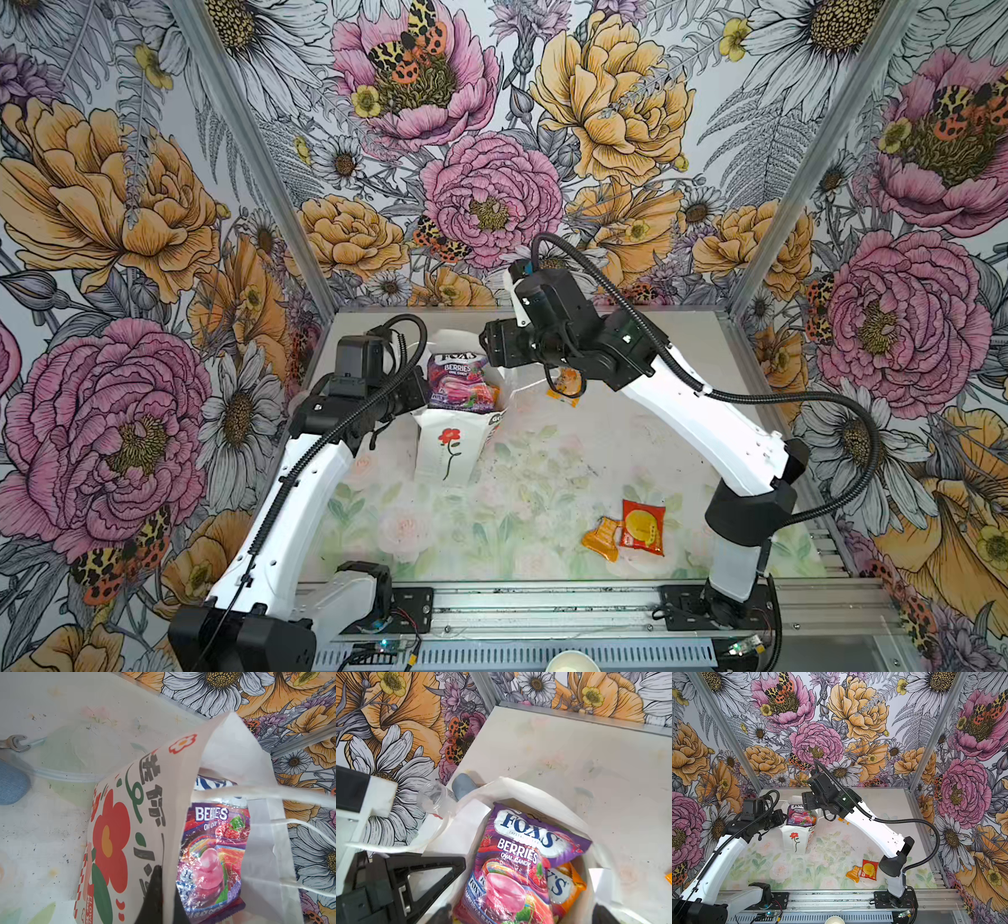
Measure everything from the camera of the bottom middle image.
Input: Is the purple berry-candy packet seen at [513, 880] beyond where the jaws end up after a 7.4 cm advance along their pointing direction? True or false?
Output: True.
